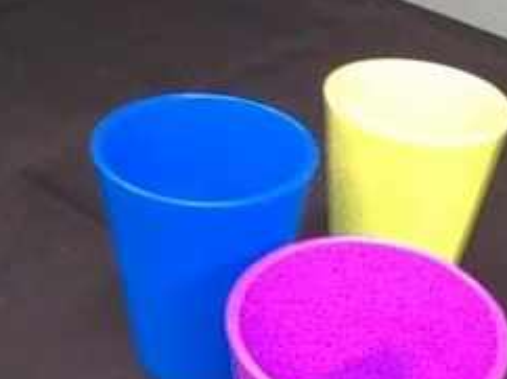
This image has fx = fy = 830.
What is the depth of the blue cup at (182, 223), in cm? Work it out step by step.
Actual size ≈ 9.1 cm
Opposite edges: (142, 364), (220, 95)
Size in the image = √((220 - 142)² + (364 - 95)²) = 280 px
Distance from the camera = focal length × actual size / size in the image = 830 × 9.1 / 280 = 27.0 cm
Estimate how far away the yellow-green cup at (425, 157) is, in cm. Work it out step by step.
Actual size ≈ 5.6 cm
Opposite edges: (328, 134), (491, 173)
Size in the image = √((491 - 328)² + (173 - 134)²) = 168 px
Distance from the camera = focal length × actual size / size in the image = 830 × 5.6 / 168 = 27.7 cm
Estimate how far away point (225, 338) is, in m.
0.251
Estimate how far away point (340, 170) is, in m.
0.280
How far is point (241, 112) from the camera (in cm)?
26.5
